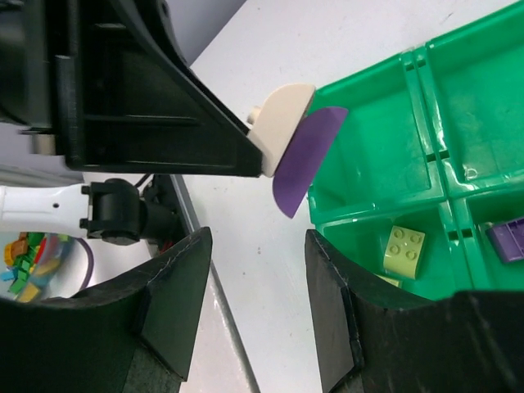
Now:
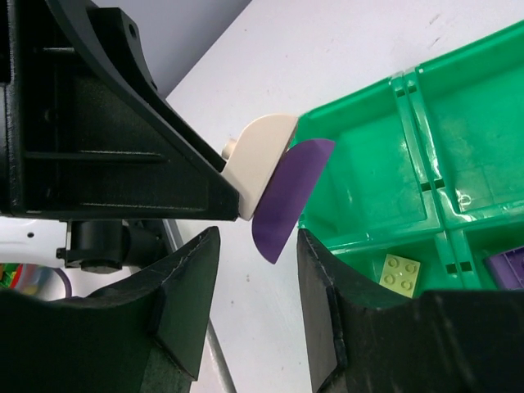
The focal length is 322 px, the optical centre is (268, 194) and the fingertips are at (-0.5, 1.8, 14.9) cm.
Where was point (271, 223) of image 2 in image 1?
[289, 182]
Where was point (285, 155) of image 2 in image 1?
[303, 121]
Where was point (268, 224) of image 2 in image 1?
[287, 182]
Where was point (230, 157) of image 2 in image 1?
[255, 122]
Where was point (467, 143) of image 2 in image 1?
[475, 118]
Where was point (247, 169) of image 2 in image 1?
[270, 132]
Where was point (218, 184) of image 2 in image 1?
[244, 145]
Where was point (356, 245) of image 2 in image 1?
[363, 214]
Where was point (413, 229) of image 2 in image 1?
[418, 198]
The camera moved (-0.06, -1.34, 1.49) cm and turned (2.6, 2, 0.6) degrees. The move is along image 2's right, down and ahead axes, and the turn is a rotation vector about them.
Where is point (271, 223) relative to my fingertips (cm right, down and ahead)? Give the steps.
In image 1: (289, 182)
Lens distortion: small
Without the rotation = (289, 182) rotated by (-2.6, -2, -0.6) degrees = (278, 196)
Shift in y = 196 - 223 = -27 px
Pixels from centre = 196 - 194 = 2 px
Depth = (focal length · move down - pixels from centre · move ahead) / shift = (322 · (-1.34) - 2 · 1.49) / (-27) = (-431.48 - 2.98) / (-27) = -434.46 / (-27) = 16.1 cm
Right of the camera = (x - centre x) · depth / focal length = (271 - 268) · 16.1 / 322 = 0.2 cm
Down from the camera = (y - centre y) · depth / focal length = (223 - 194) · 16.1 / 322 = 1.5 cm
Offset = (right, down, depth) - fingertips = (0.2, 1.5, 16.1) - (-0.5, 1.8, 14.9) = (0.7, -0.3, 1.2) cm
Between the fingers? maybe
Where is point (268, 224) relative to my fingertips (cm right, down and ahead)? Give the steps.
In image 1: (287, 182)
Lens distortion: small
Without the rotation = (287, 182) rotated by (-2.6, -2, -0.6) degrees = (276, 196)
Shift in y = 196 - 224 = -28 px
Pixels from centre = 196 - 194 = 2 px
Depth = (focal length · move down - pixels from centre · move ahead) / shift = (322 · (-1.34) - 2 · 1.49) / (-28) = (-431.48 - 2.98) / (-28) = -434.46 / (-28) = 15.5 cm
Right of the camera = (x - centre x) · depth / focal length = (268 - 268) · 15.5 / 322 = 0.0 cm
Down from the camera = (y - centre y) · depth / focal length = (224 - 194) · 15.5 / 322 = 1.4 cm
Offset = (right, down, depth) - fingertips = (0.0, 1.4, 15.5) - (-0.5, 1.8, 14.9) = (0.5, -0.4, 0.6) cm
Between the fingers? maybe
